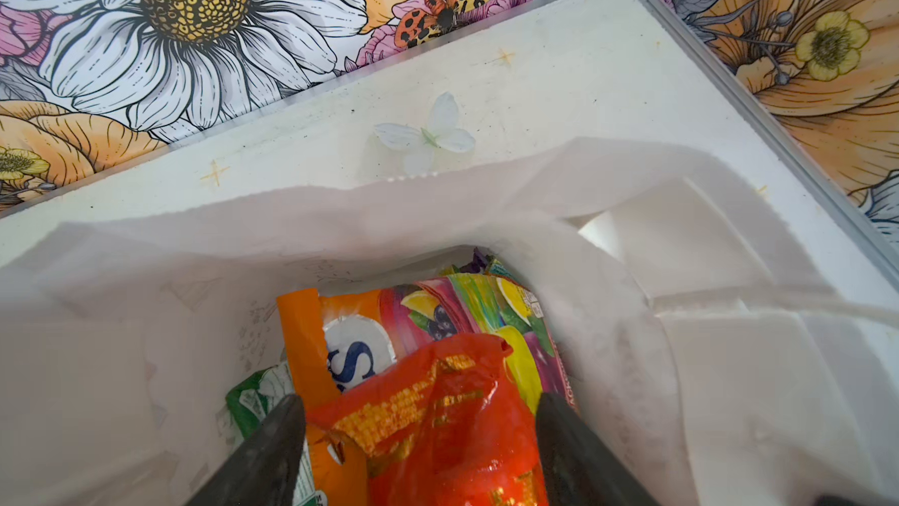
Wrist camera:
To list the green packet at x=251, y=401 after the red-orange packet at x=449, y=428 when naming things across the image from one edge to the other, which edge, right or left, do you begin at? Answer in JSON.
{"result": "right"}
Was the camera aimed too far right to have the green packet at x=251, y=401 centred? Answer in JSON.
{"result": "yes"}
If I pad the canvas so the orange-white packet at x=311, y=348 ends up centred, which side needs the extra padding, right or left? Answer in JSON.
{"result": "left"}
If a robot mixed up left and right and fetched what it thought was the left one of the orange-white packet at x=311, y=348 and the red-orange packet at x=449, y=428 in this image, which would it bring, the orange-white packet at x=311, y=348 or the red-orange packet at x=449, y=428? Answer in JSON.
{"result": "the red-orange packet"}
